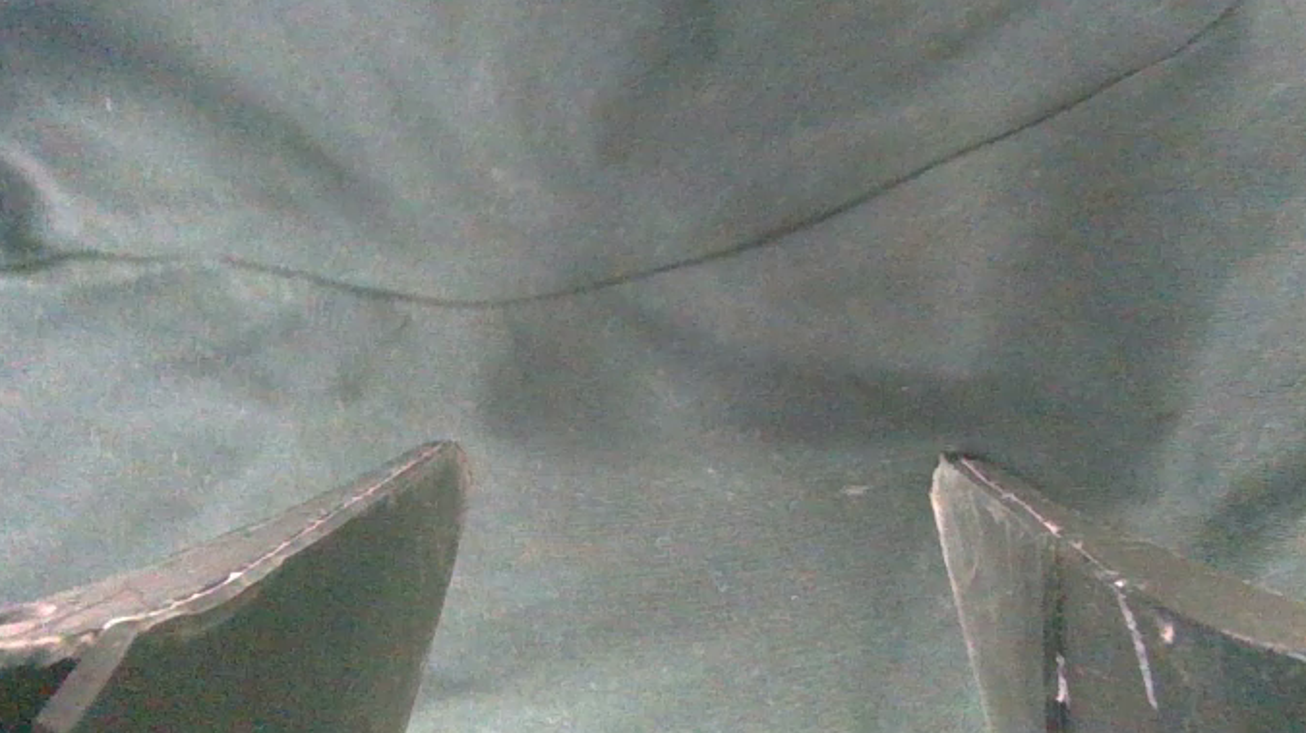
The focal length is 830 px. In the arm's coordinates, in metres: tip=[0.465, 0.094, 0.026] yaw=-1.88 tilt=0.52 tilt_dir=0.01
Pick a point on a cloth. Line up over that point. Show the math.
Cloth: at (701, 294)
Where the gripper would land: (722, 428)
Error right in the picture ≈ -0.004 m
Error up in the picture ≈ 0.027 m
Picture right, in the arm's axes = (cos(yaw), sin(yaw)) = (cos(-1.88), sin(-1.88)) = (-0.304, -0.953)
Picture up, in the arm's axes = (-sin(yaw), cos(yaw)) = (0.953, -0.304)
Move = error right * picture right + error up * picture up = -0.004 * (-0.304, -0.953) + 0.027 * (0.953, -0.304) = (0.027, -0.004) m
New position = tip + move = (0.465, 0.094) + (0.027, -0.004) = (0.492, 0.090) m
Length of the move = sqrt(0.027^2 + (-0.004)^2) = 0.027 m
Lined up before moving (within 0.02 m)? 0.027 >= 0.02, so no
